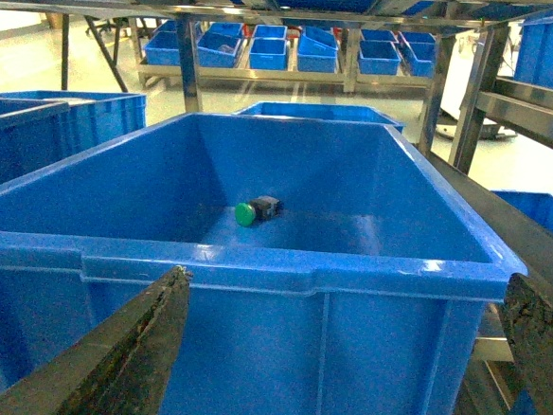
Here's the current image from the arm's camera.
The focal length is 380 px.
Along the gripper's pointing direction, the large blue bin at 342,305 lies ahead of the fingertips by 3.0 inches.
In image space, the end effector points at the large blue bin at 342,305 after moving down.
